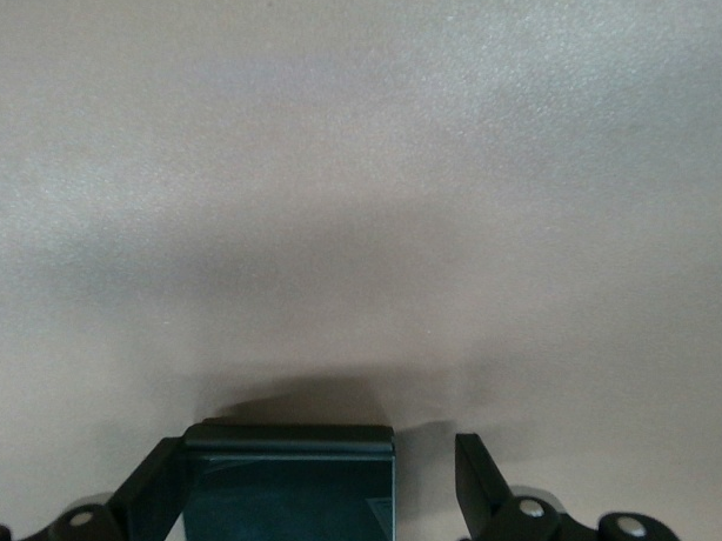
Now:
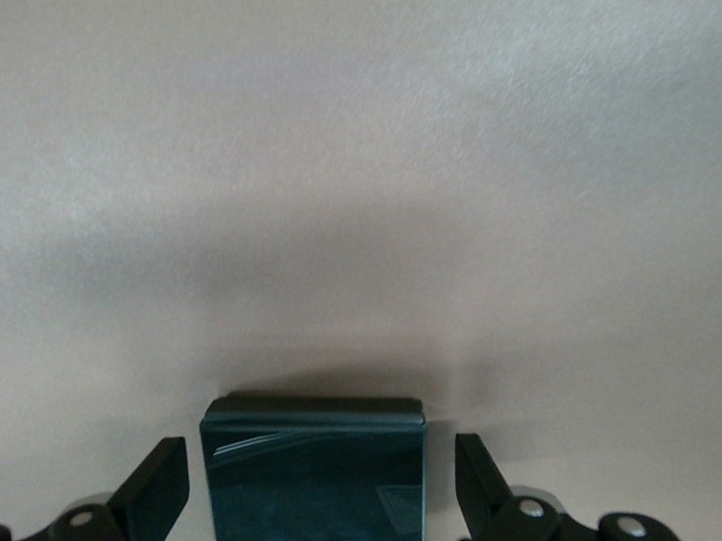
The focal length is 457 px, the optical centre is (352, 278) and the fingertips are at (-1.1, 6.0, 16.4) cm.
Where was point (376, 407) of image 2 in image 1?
[347, 434]
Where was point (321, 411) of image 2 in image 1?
[295, 436]
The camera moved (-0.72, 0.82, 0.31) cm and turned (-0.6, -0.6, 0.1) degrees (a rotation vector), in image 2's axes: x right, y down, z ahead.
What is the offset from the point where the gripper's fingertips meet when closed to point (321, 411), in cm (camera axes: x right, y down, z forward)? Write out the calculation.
In image 1: (295, 436)
Lens distortion: small
Without the rotation = (295, 436) rotated by (0.6, 0.6, -0.1) degrees = (300, 431)
Disparity in x = 300 - 321 = -21 px
Pixels from centre = 300 - 352 = -52 px
Depth = (focal length × move right - pixels from centre × move ahead) / disparity = (457 × (-0.72) - (-52) × 0.31) / (-21) = (-329.04 - (-16.12)) / (-21) = -312.92 / (-21) = 14.9 cm
Right of the camera = (x - centre x) × depth / focal length = (321 - 352) × 14.9 / 457 = -1.0 cm
Down from the camera = (y - centre y) × depth / focal length = (411 - 278) × 14.9 / 457 = 4.3 cm
Offset = (right, down, depth) - fingertips = (-1.0, 4.3, 14.9) - (-1.1, 6.0, 16.4) = (0.1, -1.7, -1.5) cm
Would closing now pinch that exact spot? maybe
